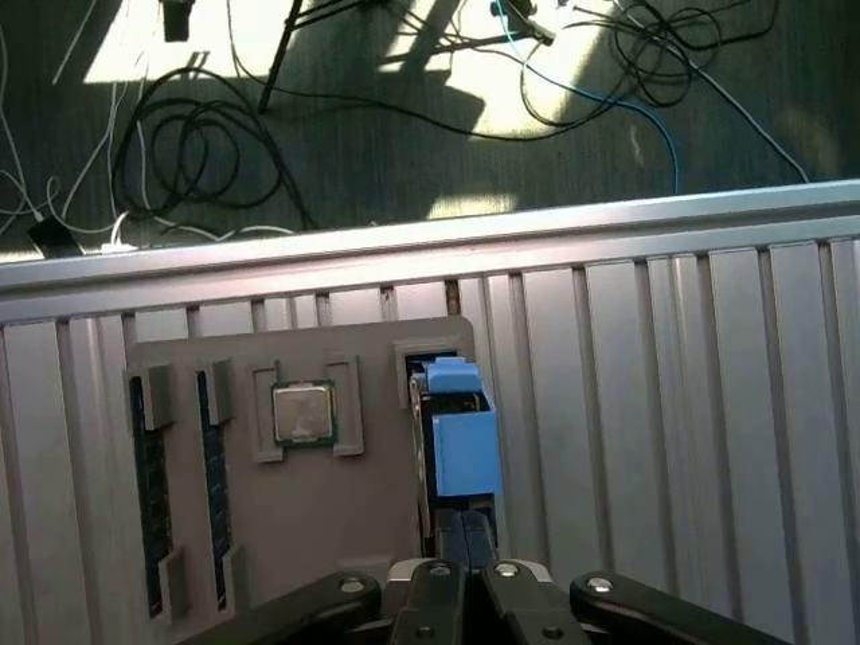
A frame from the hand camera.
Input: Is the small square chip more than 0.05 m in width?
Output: No.
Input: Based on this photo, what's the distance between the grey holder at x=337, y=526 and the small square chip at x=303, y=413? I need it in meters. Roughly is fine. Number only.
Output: 0.07
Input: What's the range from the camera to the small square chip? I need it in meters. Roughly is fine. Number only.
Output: 0.30
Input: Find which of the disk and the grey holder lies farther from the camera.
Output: grey holder
